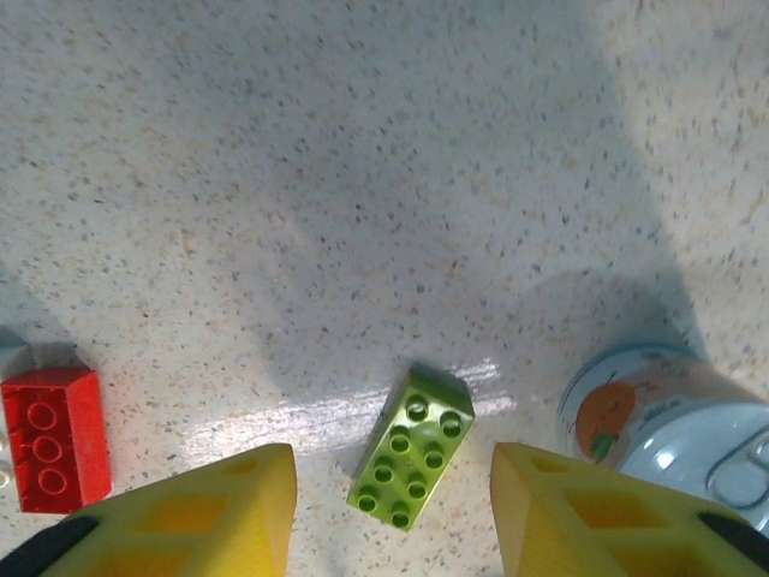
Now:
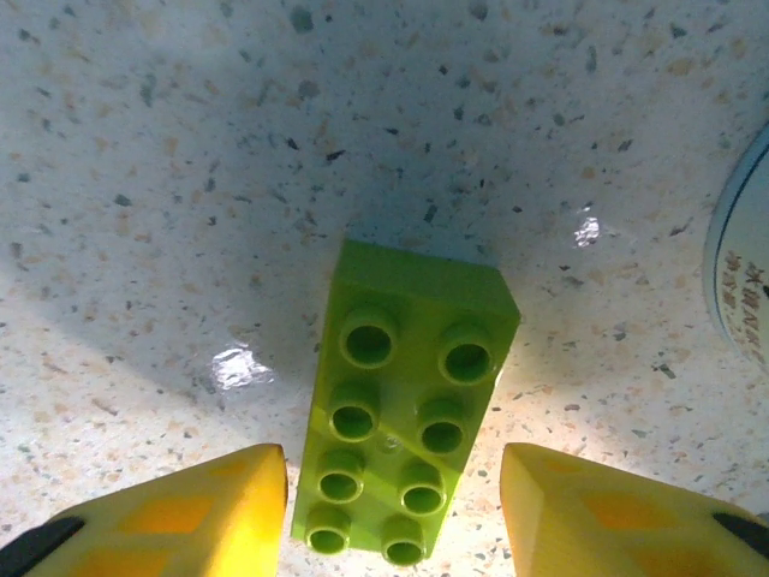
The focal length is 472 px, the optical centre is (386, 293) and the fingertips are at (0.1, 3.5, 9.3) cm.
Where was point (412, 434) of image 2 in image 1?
[420, 458]
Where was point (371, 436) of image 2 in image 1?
[402, 455]
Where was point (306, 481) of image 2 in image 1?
[369, 469]
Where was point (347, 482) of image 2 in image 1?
[387, 474]
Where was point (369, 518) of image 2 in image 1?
[385, 499]
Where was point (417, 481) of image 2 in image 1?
[417, 480]
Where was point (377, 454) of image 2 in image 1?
[401, 466]
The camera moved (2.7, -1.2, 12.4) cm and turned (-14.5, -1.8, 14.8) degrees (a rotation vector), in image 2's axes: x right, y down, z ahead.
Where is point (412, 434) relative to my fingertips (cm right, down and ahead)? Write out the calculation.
In image 1: (420, 458)
Lens distortion: small
With the camera's turn undone = (420, 458) rotated by (14.5, 1.8, -14.8) degrees = (457, 319)
Shift in y = 319 - 434 = -115 px
Pixels from centre = 319 - 293 = 26 px
Depth = (focal length × move down - pixels from centre × move ahead) / shift = (472 × (-1.2) - 26 × 12.4) / (-115) = (-566.4 - 322.4) / (-115) = -888.8 / (-115) = 7.7 cm
Right of the camera = (x - centre x) × depth / focal length = (412 - 386) × 7.7 / 472 = 0.4 cm
Down from the camera = (y - centre y) × depth / focal length = (434 - 293) × 7.7 / 472 = 2.3 cm
Offset = (right, down, depth) - fingertips = (0.4, 2.3, 7.7) - (0.1, 3.5, 9.3) = (0.3, -1.2, -1.6) cm
Between the fingers? maybe
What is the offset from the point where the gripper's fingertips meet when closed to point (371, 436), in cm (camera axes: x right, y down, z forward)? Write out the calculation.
In image 1: (402, 455)
Lens distortion: small
With the camera's turn undone = (402, 455) rotated by (14.5, 1.8, -14.8) degrees = (440, 320)
Shift in y = 320 - 436 = -116 px
Pixels from centre = 320 - 293 = 27 px
Depth = (focal length × move down - pixels from centre × move ahead) / shift = (472 × (-1.2) - 27 × 12.4) / (-116) = (-566.4 - 334.8) / (-116) = -901.2 / (-116) = 7.8 cm
Right of the camera = (x - centre x) × depth / focal length = (371 - 386) × 7.8 / 472 = -0.2 cm
Down from the camera = (y - centre y) × depth / focal length = (436 - 293) × 7.8 / 472 = 2.4 cm
Offset = (right, down, depth) - fingertips = (-0.2, 2.4, 7.8) - (0.1, 3.5, 9.3) = (-0.3, -1.1, -1.5) cm
Between the fingers? maybe
